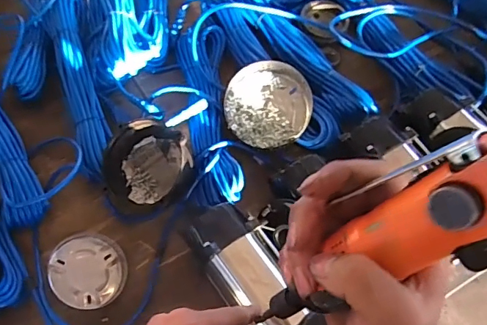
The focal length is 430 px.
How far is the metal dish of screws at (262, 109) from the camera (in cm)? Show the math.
Endpoints: (223, 104), (313, 104)
Real span ≈ 14.2 cm
Span in pixels = 313 - 223 = 90 px
Depth = focal length × real span / span in pixels = 430 × 14.2 / 90 = 67.8 cm
